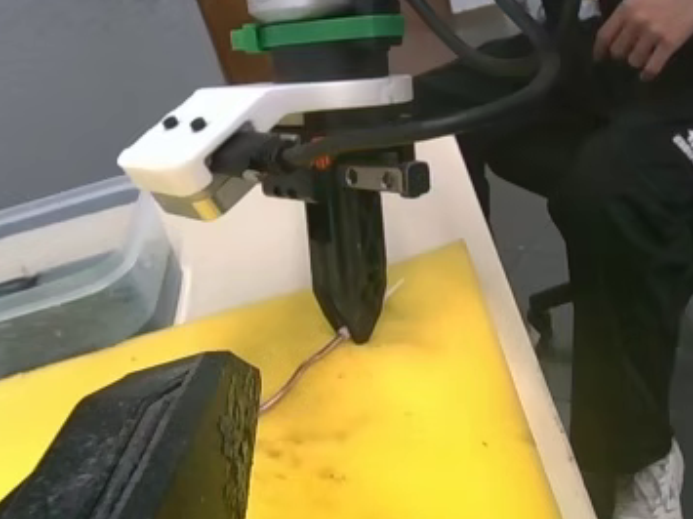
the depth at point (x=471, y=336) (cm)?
approx. 32.6 cm

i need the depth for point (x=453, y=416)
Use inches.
approx. 11.3 in

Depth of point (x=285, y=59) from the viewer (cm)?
approx. 30.9 cm

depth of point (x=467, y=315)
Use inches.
approx. 13.4 in

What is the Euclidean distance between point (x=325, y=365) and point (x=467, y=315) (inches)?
approx. 2.6 in

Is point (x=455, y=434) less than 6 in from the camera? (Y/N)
N

